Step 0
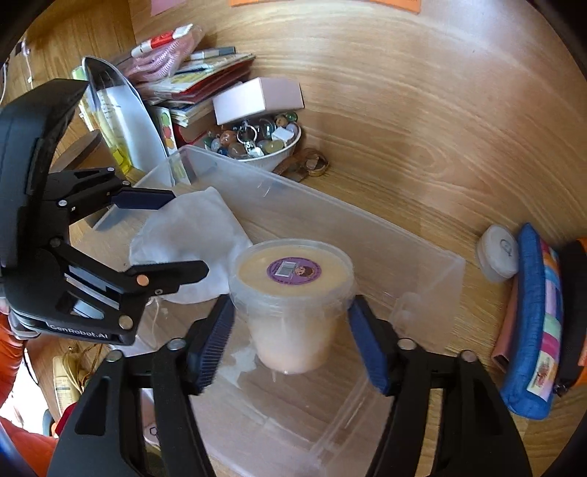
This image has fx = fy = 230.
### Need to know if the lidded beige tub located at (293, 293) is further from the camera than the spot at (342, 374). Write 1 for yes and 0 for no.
0

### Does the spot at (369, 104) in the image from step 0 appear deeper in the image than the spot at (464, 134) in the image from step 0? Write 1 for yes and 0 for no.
1

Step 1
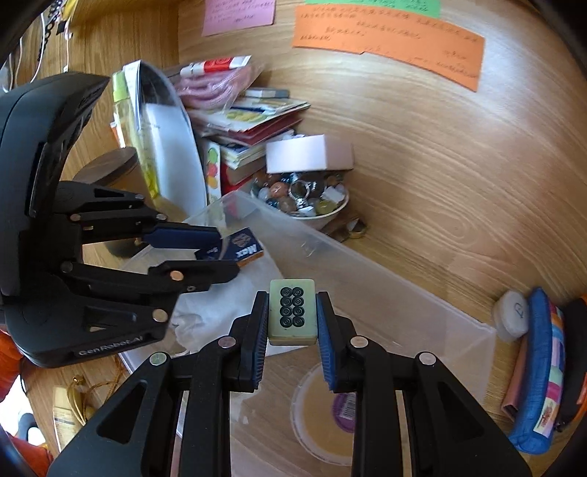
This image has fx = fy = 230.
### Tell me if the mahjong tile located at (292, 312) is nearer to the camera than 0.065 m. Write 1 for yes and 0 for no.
0

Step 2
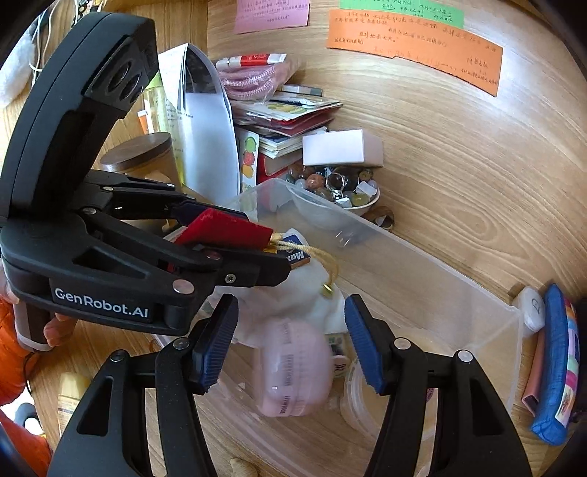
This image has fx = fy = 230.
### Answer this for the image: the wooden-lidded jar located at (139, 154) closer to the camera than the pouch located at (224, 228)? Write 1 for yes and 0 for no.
0

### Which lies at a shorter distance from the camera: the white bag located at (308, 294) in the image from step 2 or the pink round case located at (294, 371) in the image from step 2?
The pink round case.

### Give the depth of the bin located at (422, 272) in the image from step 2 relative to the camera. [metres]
0.151 m.

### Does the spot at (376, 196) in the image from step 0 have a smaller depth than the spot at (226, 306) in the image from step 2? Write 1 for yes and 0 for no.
0

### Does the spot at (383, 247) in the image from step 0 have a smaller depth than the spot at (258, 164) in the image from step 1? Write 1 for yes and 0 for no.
1

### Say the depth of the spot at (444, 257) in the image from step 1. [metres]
0.238 m.

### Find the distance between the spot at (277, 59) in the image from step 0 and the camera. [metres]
0.196 m.

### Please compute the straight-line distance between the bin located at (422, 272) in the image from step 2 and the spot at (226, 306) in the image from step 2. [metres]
0.141 m.

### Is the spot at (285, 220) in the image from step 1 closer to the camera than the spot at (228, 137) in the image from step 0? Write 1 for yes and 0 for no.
1

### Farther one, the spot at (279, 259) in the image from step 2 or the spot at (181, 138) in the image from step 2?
The spot at (181, 138) in the image from step 2.

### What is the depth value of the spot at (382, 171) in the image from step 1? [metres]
0.236 m.

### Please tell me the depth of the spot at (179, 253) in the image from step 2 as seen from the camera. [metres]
0.082 m.

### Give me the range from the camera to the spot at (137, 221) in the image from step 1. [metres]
0.124 m.

